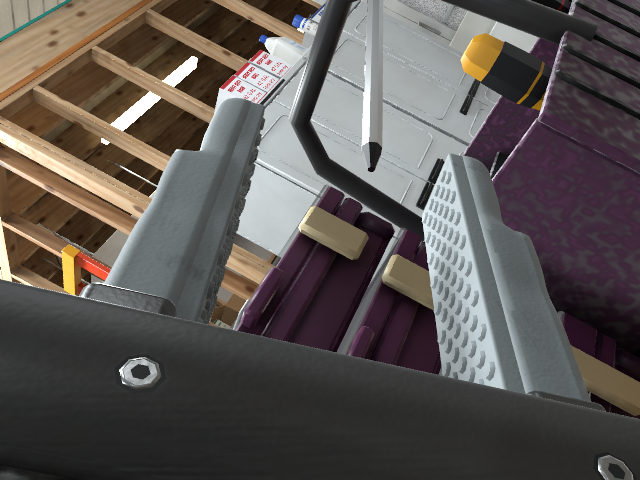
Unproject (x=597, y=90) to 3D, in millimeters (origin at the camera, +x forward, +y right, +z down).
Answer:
(394, 180, -97)

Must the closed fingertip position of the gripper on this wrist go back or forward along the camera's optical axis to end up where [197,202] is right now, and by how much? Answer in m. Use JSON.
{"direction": "back", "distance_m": 0.046}

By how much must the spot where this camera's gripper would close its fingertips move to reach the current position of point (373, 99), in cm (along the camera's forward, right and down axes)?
(3.0, 0.9, -2.3)

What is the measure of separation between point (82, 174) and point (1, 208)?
88.1 centimetres

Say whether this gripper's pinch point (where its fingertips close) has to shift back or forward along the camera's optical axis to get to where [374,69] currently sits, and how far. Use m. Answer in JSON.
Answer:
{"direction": "forward", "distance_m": 0.040}

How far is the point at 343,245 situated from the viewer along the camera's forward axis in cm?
40.4

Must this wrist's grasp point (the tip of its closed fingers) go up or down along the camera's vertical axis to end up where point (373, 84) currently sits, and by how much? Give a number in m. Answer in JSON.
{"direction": "up", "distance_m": 0.029}

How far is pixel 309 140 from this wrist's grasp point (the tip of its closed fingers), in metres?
0.47

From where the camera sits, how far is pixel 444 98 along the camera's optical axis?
3162 millimetres

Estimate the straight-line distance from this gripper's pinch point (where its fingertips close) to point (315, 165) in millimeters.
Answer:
478

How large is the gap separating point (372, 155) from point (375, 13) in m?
0.07

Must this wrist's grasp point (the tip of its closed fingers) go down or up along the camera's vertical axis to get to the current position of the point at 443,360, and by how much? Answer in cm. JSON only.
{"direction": "down", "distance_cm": 4.2}

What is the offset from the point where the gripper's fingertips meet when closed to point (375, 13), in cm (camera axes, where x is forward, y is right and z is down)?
(6.0, 1.2, -6.0)

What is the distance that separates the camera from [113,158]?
16.492 ft

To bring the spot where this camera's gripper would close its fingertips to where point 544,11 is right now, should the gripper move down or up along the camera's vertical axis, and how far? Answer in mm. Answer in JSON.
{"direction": "up", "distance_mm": 150}

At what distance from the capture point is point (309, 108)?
586 millimetres

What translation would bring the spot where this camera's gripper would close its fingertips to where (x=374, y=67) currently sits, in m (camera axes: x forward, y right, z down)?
(0.040, 0.010, -0.035)

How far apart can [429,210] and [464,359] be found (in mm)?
55

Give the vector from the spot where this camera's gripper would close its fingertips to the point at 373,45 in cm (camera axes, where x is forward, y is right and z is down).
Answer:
(4.8, 1.1, -4.5)

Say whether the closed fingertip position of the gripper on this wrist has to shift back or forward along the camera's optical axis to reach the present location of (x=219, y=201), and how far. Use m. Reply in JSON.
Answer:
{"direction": "back", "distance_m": 0.043}
